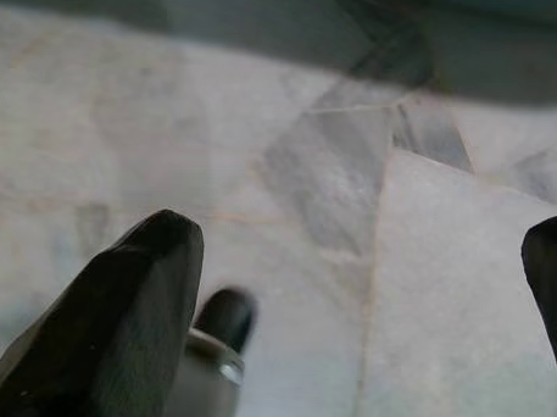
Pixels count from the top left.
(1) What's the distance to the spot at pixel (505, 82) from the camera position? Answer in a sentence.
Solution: Its depth is about 687 mm.
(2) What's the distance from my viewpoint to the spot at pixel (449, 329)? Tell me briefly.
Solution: Roughly 657 mm.
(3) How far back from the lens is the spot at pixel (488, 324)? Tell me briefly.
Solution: Approximately 662 mm.
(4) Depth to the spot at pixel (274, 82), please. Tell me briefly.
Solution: Approximately 656 mm.
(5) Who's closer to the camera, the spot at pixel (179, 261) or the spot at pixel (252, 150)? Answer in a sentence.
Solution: I'd say the spot at pixel (179, 261).
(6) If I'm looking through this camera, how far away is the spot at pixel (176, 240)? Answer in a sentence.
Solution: The depth is 90 mm.
